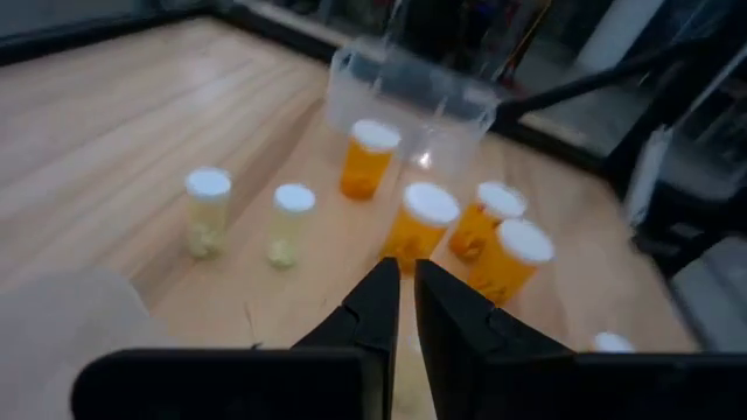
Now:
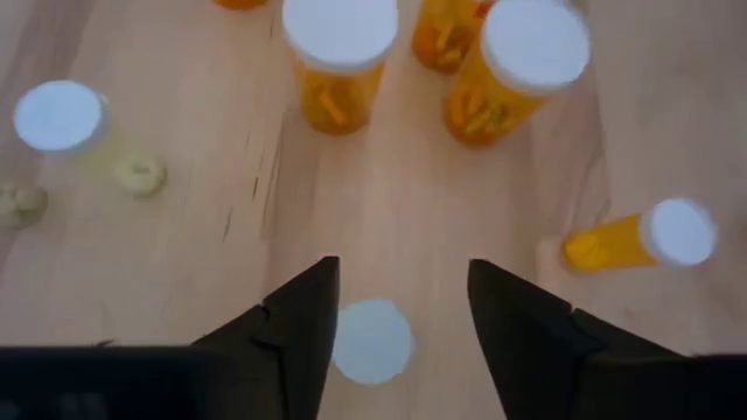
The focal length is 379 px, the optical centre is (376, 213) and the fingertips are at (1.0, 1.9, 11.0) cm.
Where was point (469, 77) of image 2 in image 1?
[481, 268]
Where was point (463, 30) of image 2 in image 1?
[480, 240]
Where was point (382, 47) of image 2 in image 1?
[448, 219]
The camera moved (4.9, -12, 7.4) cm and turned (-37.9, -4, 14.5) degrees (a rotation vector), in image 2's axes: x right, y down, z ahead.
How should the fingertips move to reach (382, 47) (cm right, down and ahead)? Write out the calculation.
Match in image 1: (448, 219)
Lens distortion: small
Without the rotation = (448, 219) rotated by (37.9, 4, -14.5) degrees = (460, -104)
Shift in y = -104 − 47 = -151 px
Pixels from centre = -104 − 213 = -317 px
Depth = (focal length × move down − pixels from centre × move ahead) ÷ shift = (379 × (-12) − (-317) × 7.4) ÷ (-151) = (-4548 − (-2345.8)) ÷ (-151) = -2202.2 ÷ (-151) = 14.6 cm
Right of the camera = (x − centre x) × depth ÷ focal length = (382 − 376) × 14.6 ÷ 379 = 0.2 cm
Down from the camera = (y − centre y) × depth ÷ focal length = (47 − 213) × 14.6 ÷ 379 = -6.4 cm
Offset = (right, down, depth) − fingertips = (0.2, -6.4, 14.6) − (1.0, 1.9, 11.0) = (-0.8, -8.3, 3.6) cm
Would the fingertips close on that exact spot? no
